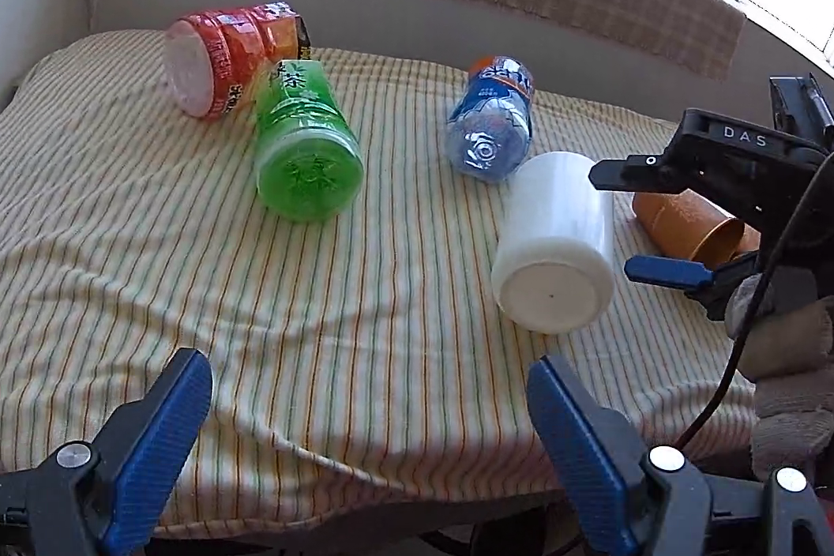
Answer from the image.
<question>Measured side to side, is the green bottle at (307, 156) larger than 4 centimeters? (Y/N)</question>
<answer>Y</answer>
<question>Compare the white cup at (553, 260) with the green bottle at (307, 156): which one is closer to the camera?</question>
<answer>The white cup</answer>
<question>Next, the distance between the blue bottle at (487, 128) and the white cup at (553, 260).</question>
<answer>13.4 centimeters</answer>
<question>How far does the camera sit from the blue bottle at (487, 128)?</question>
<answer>32.8 centimeters</answer>
